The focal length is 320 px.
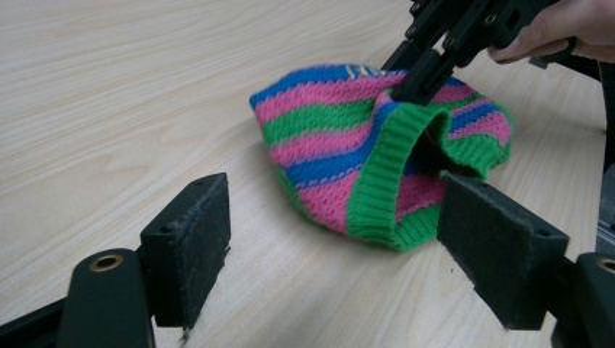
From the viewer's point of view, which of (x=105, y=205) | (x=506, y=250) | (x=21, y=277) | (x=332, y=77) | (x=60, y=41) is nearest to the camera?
(x=506, y=250)

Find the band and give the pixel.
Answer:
(380, 170)

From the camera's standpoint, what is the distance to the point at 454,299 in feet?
0.525

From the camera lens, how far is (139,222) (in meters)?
0.160

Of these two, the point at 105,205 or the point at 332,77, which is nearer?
the point at 105,205

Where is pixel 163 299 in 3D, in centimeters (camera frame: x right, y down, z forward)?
(-3.2, 2.7, 6.8)

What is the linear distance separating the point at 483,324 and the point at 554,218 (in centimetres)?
10.8

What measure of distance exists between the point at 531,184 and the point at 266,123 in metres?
0.199

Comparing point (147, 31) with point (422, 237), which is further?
point (147, 31)

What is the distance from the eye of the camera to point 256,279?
0.150m

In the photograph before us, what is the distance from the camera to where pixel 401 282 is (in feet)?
0.531

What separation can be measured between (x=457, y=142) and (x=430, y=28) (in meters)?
0.083

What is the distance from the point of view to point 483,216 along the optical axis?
0.265ft

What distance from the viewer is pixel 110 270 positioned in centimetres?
6.3

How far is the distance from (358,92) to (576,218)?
175 millimetres

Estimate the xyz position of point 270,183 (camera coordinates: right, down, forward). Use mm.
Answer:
(-22, 6, 190)

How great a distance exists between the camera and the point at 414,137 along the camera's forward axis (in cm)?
15.5

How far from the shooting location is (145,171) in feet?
0.593
